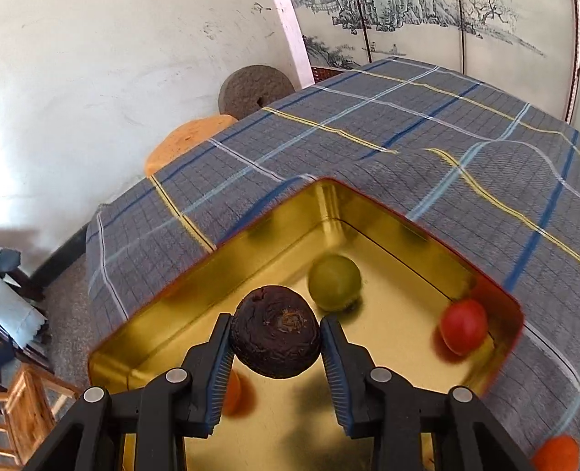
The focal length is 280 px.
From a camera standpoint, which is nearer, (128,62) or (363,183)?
(363,183)

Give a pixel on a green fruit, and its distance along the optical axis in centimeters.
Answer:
(334, 283), 17.3 centimeters

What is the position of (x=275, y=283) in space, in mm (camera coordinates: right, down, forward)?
(-11, 38, 221)

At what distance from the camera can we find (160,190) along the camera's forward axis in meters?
0.365

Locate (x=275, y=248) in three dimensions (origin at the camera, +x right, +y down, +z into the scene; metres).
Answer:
(-0.011, 0.010, 0.224)

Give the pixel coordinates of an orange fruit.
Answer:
(555, 460)

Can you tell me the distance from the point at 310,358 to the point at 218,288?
12.5 cm

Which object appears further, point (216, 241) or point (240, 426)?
point (216, 241)

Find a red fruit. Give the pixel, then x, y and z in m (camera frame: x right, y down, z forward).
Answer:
(464, 326), at (0.103, 0.052, 0.136)

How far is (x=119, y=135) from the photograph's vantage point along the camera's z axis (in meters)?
1.248

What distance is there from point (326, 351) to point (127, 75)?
1.558 meters

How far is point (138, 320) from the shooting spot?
0.567ft

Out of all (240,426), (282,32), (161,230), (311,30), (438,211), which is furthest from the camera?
(282,32)

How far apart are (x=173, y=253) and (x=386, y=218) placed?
0.625 feet

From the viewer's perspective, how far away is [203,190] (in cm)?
33.1

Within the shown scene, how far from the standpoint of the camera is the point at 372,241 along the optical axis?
8.54 inches

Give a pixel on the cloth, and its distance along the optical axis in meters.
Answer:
[439, 131], 0.302 meters

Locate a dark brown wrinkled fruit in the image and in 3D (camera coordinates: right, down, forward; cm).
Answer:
[274, 331], at (-0.6, 3.6, 10.0)

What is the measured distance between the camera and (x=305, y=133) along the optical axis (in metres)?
0.361

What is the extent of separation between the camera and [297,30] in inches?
52.87

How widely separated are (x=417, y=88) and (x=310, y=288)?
404 mm

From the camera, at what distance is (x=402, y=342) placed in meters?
0.166
